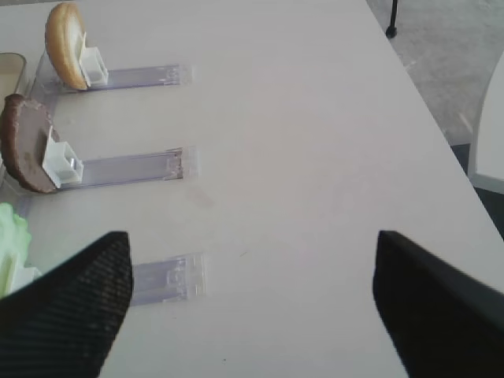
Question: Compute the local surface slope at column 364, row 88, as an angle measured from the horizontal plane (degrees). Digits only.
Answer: 0

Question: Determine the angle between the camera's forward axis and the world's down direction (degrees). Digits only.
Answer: 35

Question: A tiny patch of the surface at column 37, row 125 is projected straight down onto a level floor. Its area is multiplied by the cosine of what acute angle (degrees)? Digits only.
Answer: 88

